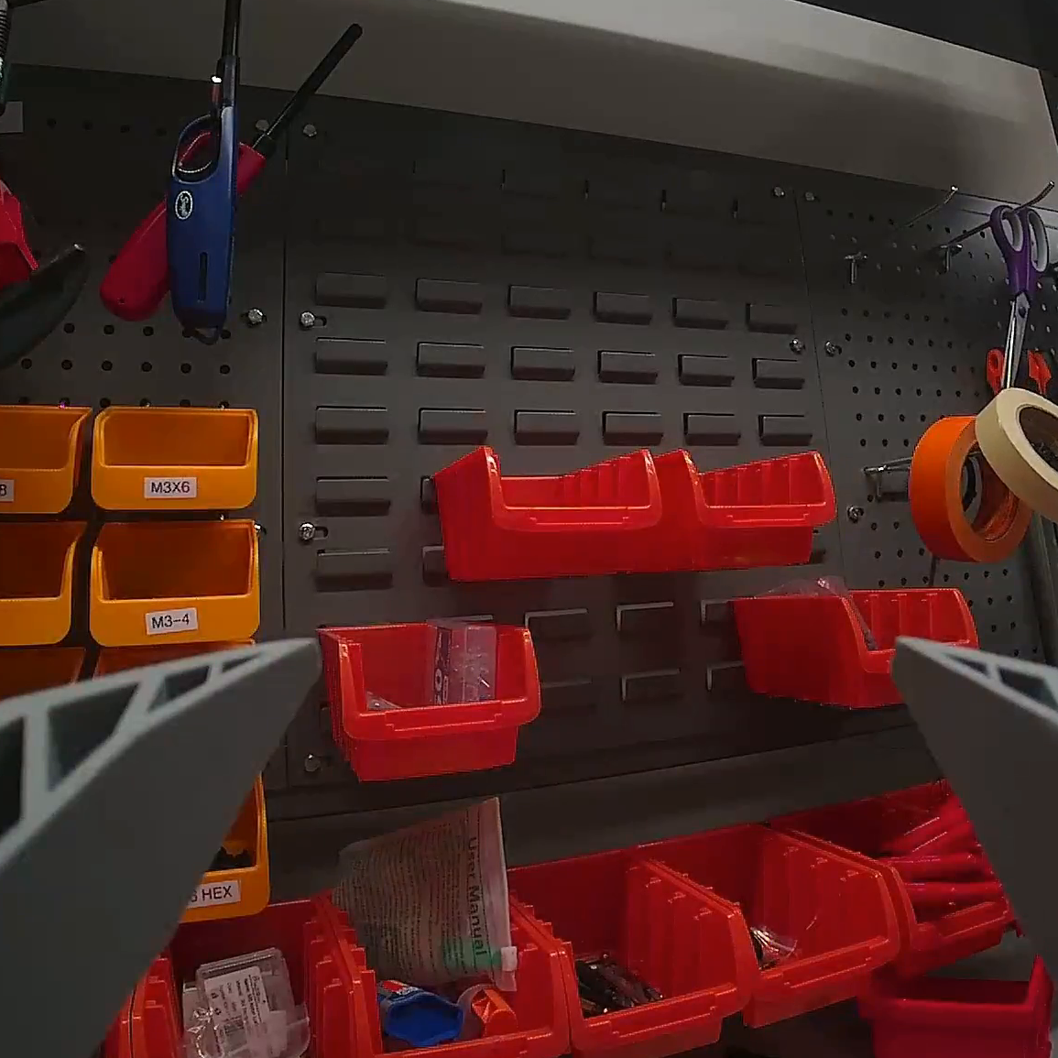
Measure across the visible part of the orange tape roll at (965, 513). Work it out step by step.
Actual size ~ 11.5 cm
Edge pixels: (921, 437), (998, 562)
Size in pixels = sqrt((998 - 921)**2 + (562 - 437)**2) = 147 px
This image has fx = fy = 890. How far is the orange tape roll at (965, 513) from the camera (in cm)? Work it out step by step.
Depth = focal length * actual size / size in pixels = 890 * 11.5 / 147 = 69.6 cm
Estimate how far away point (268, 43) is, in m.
0.785
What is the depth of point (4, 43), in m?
0.453
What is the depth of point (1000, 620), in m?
0.817
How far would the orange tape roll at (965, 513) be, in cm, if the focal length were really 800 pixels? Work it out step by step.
Depth = focal length * actual size / size in pixels = 800 * 11.5 / 147 = 62.6 cm
